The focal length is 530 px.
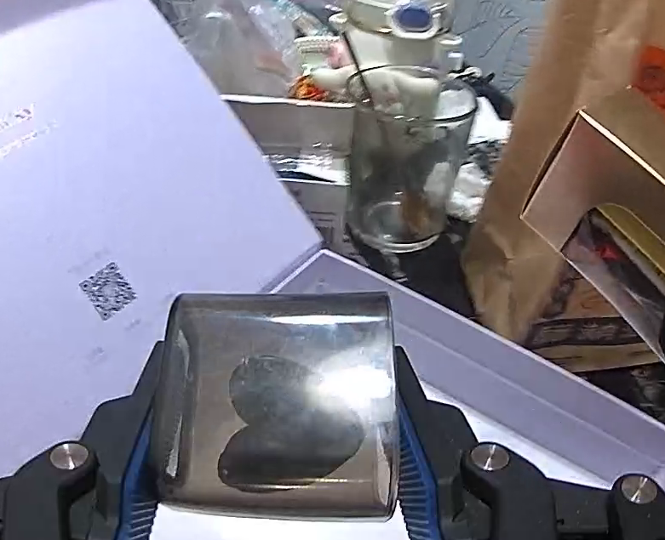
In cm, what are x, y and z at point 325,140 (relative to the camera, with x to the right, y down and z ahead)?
(-0.4, -7.9, 31.5)

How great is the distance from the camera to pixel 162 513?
0.218 meters

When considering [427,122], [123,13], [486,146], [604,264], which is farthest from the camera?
[486,146]

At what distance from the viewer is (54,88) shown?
206 mm

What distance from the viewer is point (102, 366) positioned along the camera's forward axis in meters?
0.195

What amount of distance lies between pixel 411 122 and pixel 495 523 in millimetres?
293

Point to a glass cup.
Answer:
(404, 174)

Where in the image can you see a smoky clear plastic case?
(276, 402)

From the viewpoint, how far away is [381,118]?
0.331 m

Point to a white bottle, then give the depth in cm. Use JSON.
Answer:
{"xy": [391, 20], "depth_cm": 34.9}

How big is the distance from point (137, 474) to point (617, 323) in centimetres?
27.2

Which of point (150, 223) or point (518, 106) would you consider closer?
point (150, 223)

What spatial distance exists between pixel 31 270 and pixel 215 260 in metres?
0.085

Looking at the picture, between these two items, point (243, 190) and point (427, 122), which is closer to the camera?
point (243, 190)

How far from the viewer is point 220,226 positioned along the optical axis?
0.243 metres

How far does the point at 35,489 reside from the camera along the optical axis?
2.60 inches

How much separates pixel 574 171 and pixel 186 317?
0.302ft

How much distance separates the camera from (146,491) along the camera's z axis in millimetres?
78

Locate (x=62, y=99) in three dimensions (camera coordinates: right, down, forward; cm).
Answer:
(-12.3, -7.7, 20.8)

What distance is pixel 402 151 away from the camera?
0.346 metres
